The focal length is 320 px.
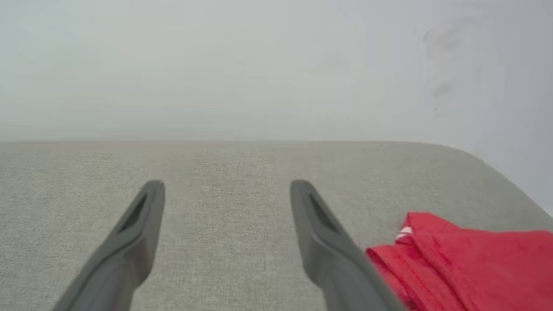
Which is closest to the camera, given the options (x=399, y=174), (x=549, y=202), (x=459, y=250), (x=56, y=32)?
(x=459, y=250)

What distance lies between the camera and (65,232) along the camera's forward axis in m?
0.267

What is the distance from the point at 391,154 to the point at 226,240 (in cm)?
27.2

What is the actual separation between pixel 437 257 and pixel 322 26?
433 millimetres

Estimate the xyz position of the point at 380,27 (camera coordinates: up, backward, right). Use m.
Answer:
(0.214, -0.572, 0.171)

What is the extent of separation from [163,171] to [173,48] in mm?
287

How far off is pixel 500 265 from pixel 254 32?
0.472 m

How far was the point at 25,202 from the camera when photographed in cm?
29.7

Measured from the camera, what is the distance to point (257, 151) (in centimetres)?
43.2

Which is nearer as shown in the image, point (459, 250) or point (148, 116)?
point (459, 250)

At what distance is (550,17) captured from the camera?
0.581m

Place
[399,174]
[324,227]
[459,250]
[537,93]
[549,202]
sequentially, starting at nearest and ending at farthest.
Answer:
[324,227] → [459,250] → [399,174] → [537,93] → [549,202]

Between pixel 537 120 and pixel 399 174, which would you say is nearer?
pixel 399 174

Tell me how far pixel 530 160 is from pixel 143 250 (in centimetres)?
85.5

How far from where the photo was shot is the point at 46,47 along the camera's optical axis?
1.741 ft

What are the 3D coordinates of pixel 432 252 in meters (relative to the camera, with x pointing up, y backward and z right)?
(-0.073, -0.251, 0.115)

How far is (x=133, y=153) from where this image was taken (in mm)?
407

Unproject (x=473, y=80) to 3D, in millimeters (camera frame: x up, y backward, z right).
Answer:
(134, -631, 350)

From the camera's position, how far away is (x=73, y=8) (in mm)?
506

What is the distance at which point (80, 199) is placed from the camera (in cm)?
30.8

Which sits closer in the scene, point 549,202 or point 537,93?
point 537,93

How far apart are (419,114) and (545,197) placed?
393 millimetres

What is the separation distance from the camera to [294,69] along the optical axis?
23.43 inches
